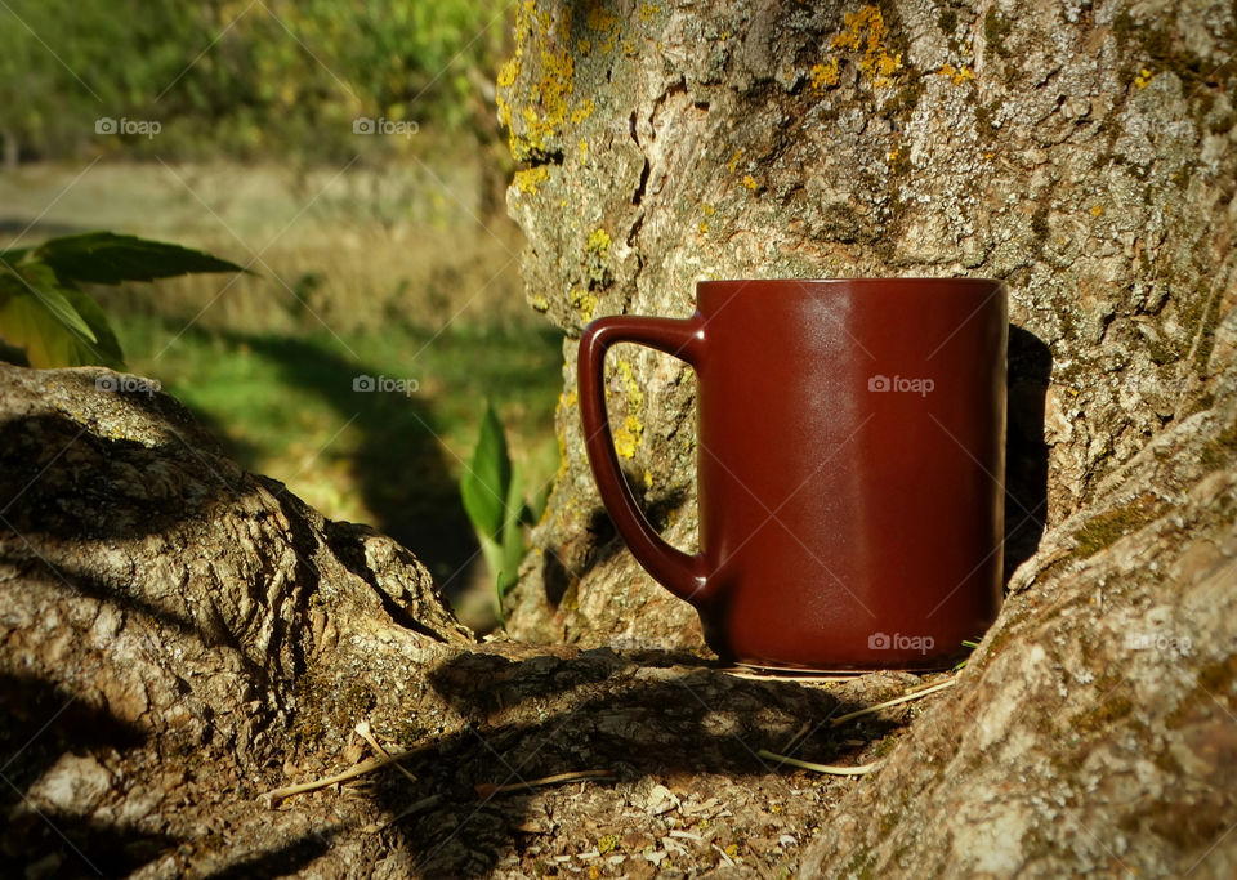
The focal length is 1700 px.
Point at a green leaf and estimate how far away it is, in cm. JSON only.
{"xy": [121, 258], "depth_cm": 56.6}
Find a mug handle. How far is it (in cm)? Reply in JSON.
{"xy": [603, 443], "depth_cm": 45.2}
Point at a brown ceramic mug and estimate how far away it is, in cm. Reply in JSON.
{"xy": [830, 468], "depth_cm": 43.6}
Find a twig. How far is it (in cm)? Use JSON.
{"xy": [333, 780], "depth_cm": 39.5}
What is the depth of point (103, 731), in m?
0.380
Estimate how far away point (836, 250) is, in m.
0.491
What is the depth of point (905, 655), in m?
0.442
